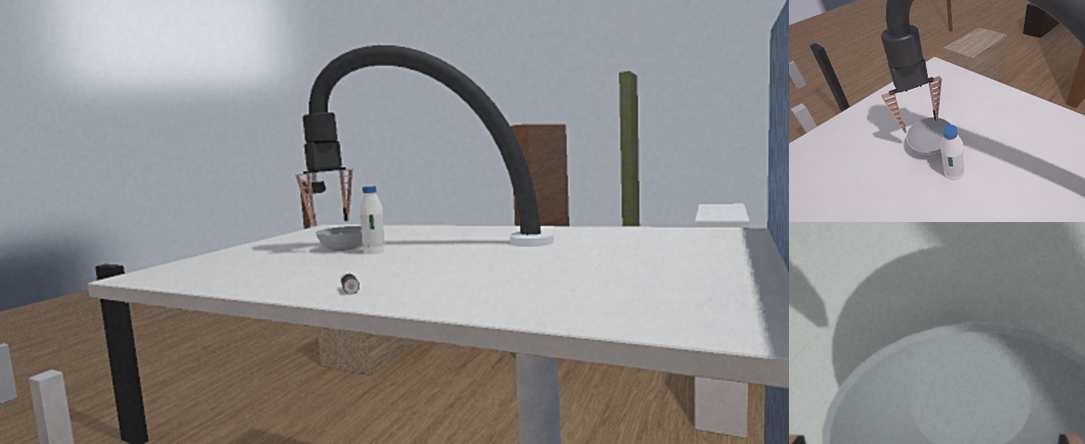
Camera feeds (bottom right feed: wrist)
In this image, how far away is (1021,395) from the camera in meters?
0.143

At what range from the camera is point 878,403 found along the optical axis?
0.441 feet

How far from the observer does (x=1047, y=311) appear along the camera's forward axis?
0.130 metres

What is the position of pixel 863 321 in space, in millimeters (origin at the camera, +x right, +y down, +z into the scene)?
(-36, -5, 139)

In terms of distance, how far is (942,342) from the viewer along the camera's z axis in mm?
122

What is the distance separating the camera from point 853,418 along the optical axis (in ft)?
0.405

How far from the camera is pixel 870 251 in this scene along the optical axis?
0.416ft

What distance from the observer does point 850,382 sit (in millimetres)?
101

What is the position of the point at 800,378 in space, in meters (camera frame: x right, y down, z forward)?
(-0.073, 0.025, 0.155)

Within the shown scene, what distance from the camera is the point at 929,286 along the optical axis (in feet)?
0.427

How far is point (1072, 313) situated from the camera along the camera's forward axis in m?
0.129

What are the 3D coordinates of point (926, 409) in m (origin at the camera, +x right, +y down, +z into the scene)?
(-0.005, 0.042, 0.151)
